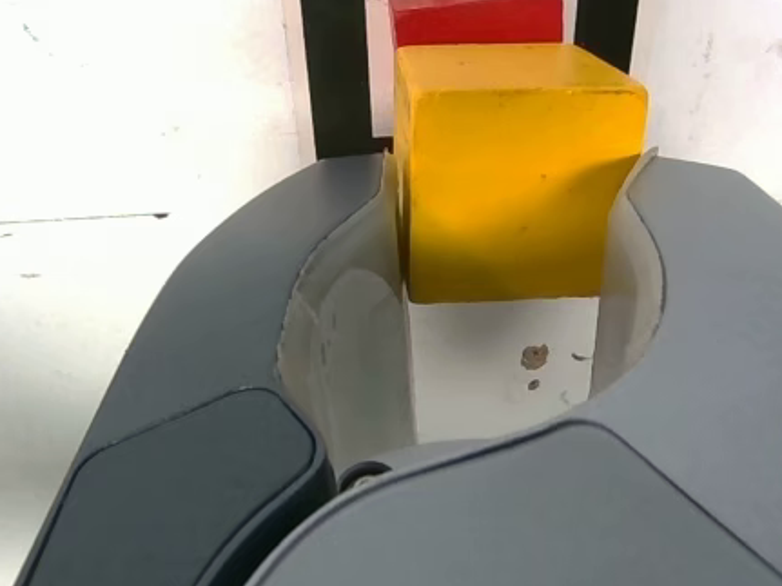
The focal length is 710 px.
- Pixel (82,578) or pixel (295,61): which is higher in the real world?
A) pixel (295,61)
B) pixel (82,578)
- B)
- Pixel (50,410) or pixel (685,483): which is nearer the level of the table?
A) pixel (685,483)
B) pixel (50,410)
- B)
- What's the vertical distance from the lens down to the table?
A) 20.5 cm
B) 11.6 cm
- A)
